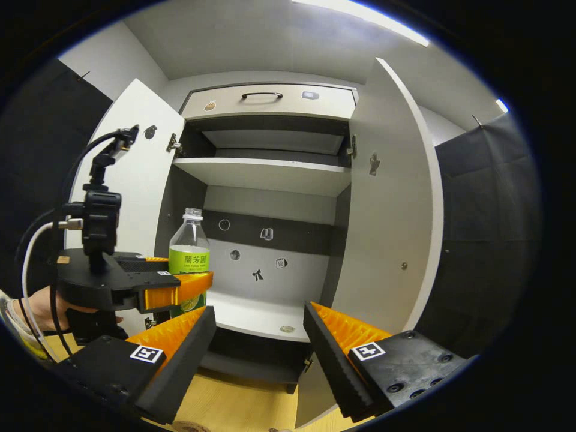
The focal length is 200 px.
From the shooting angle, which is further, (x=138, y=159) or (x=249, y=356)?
(x=249, y=356)

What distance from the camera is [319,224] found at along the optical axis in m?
0.64

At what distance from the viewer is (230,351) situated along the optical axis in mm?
493

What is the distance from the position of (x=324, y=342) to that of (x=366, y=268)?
0.20 metres

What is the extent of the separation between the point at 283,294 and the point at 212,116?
69.4cm

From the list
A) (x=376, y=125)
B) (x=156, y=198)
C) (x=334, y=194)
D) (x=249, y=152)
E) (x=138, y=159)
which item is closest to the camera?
(x=376, y=125)

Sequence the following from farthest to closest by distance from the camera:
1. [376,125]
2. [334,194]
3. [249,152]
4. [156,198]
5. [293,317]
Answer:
[249,152], [334,194], [293,317], [156,198], [376,125]

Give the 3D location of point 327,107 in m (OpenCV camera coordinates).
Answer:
(0.120, -0.330, 0.432)

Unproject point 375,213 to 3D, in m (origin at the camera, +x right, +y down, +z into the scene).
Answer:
(0.134, -0.005, 0.268)

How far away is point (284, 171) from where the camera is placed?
47.0 cm

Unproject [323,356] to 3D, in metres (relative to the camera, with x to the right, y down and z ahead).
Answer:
(0.026, 0.094, 0.084)

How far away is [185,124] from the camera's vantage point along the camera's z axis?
46.4 cm

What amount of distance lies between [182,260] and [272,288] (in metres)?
0.49

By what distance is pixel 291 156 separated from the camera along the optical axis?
0.72 m

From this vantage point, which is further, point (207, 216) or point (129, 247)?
point (207, 216)

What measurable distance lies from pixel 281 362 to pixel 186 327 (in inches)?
24.97

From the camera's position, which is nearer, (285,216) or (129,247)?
(129,247)

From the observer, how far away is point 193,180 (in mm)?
581

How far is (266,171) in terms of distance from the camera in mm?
490

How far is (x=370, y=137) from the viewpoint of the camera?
11.56 inches

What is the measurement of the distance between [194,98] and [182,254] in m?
0.59

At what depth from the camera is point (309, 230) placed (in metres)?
0.64

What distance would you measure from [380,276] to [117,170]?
1.639 feet
